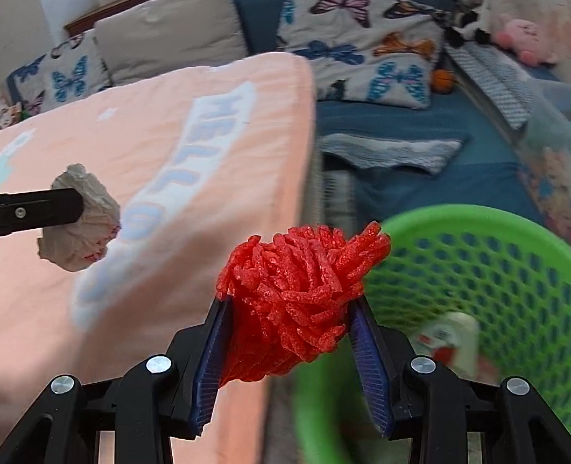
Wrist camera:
closer: pixel (38, 110) or pixel (224, 219): Pixel (224, 219)
pixel (187, 215) vs pixel (524, 85) nearer camera: Pixel (187, 215)
which nearer pixel (468, 302) vs pixel (515, 254): Pixel (515, 254)
spatial distance pixel (524, 85) to pixel (515, 254): 28 in
pixel (397, 4) distance from viewpoint: 36 in
3D distance between pixel (187, 215) and pixel (468, 302): 12 in
